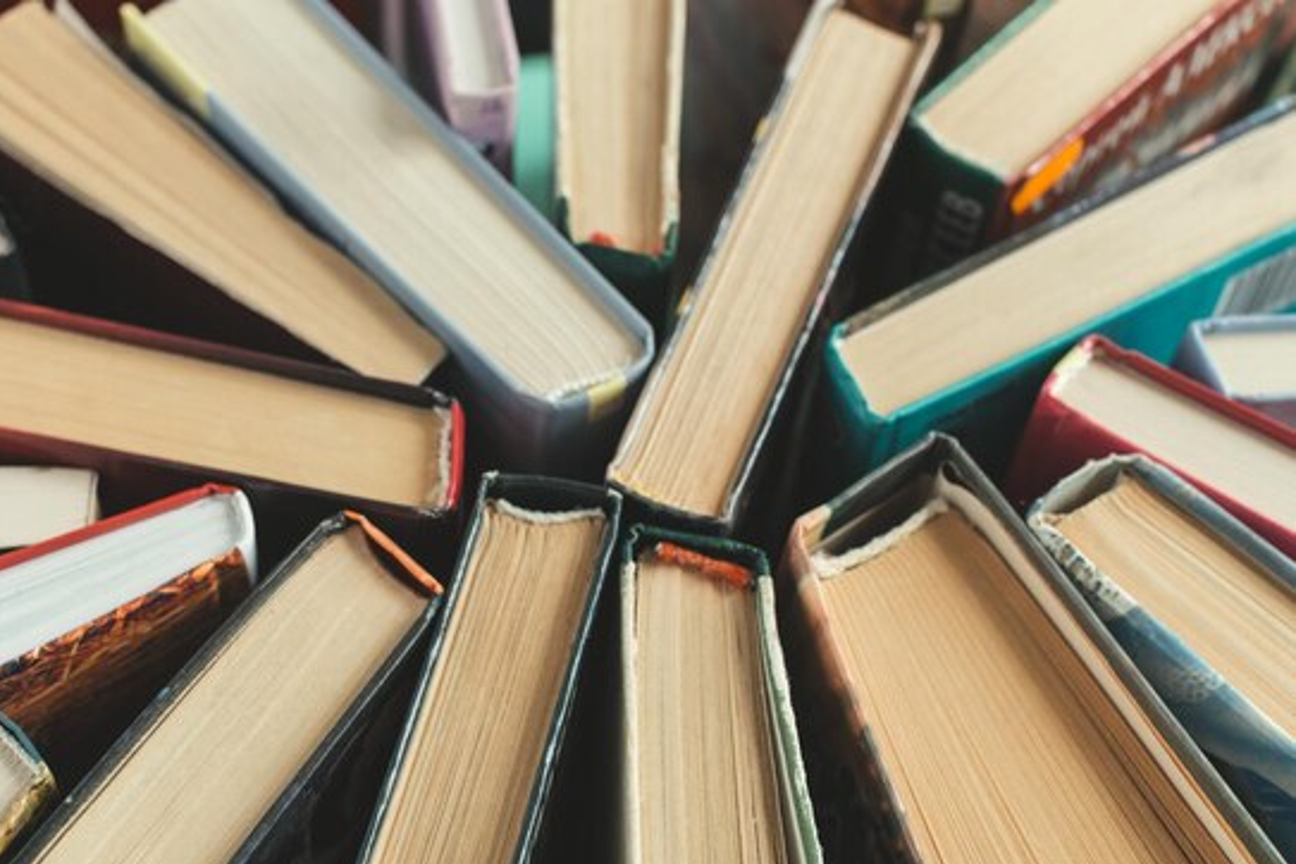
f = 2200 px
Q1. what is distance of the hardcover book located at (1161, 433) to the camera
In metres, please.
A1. 0.545 meters or so.

